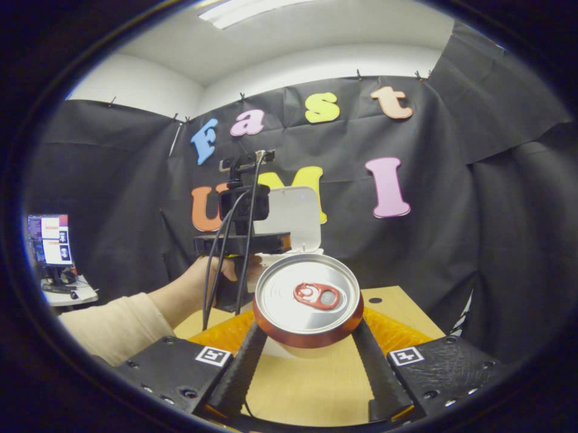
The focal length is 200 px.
Tell me how far into the scene the can seen at <307, 299> sits, measured from the camera. No need to be exact. -> Around 10 cm.
Tell me how far into the scene the spot at <344, 101> sits, measured from the camera. No need to be exact. -> Around 86 cm.
Tell me how far into the scene the spot at <363, 275> sits, measured from the camera. No need to be exact. -> Around 80 cm.
Tell me how far into the scene the spot at <456, 307> sits, measured from the camera. No need to be exact. -> Around 58 cm.
Tell me how far into the scene the spot at <382, 158> sits, measured from the camera. No need to be exact. -> Around 77 cm.
Tell me how far into the scene the spot at <469, 225> sits, measured from the camera. No need to be exact. -> Around 58 cm.
Depth-wise, which is further back, the spot at <404, 107> or the spot at <167, 132>? -> I'd go with the spot at <167, 132>.
What's the as-the-crow-flies distance from the can seen at <307, 299> to the spot at <456, 307>? No need to be exact. -> 106 cm or so.
